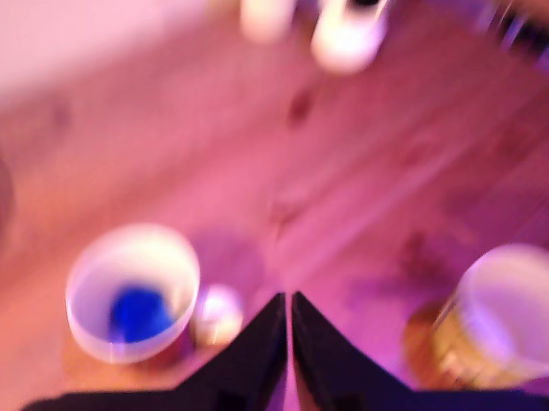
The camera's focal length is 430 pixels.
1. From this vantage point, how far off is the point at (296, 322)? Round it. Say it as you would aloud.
four inches
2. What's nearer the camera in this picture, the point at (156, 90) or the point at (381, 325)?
the point at (381, 325)
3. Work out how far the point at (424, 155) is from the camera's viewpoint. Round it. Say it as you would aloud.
eighteen inches
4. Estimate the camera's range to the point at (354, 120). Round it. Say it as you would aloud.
nineteen inches
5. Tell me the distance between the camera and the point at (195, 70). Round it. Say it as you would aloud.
twenty-one inches
